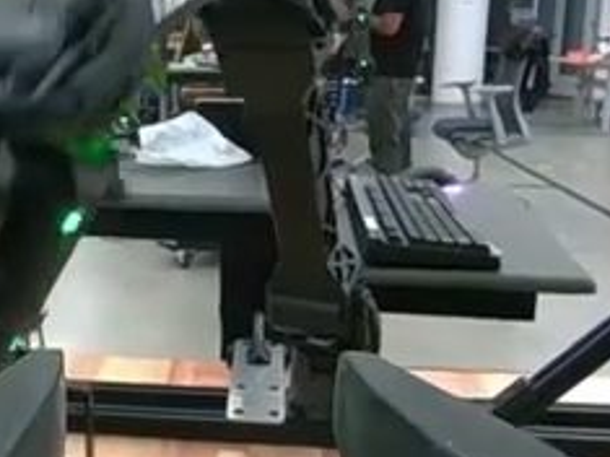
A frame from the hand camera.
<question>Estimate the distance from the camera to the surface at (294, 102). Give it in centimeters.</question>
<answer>Around 58.0 cm.</answer>
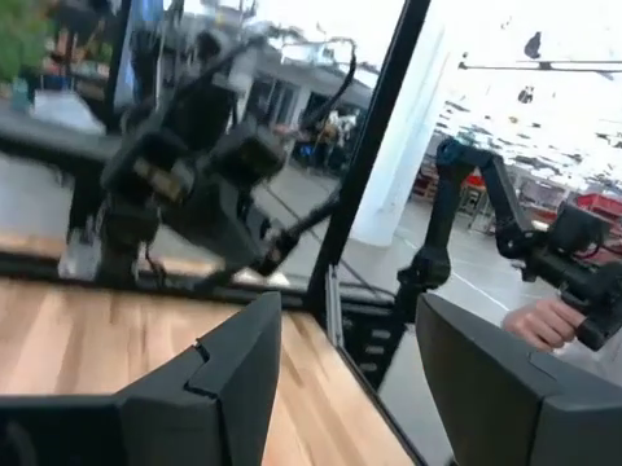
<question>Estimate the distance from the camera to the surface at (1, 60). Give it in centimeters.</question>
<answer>Around 39.9 cm.</answer>
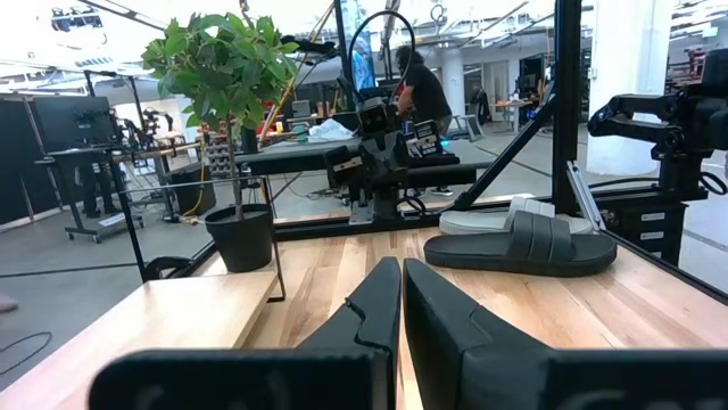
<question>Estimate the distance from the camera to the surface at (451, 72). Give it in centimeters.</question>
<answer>Around 377.3 cm.</answer>
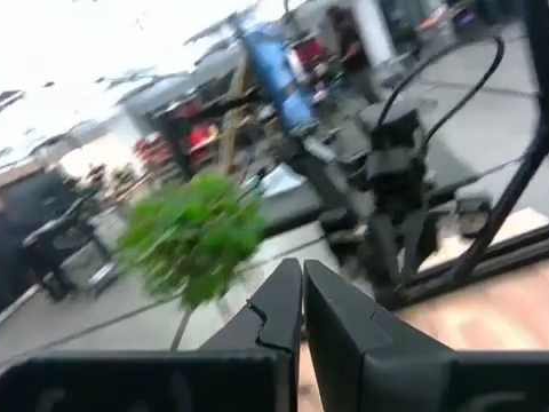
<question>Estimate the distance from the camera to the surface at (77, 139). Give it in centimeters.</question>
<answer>Around 441.6 cm.</answer>
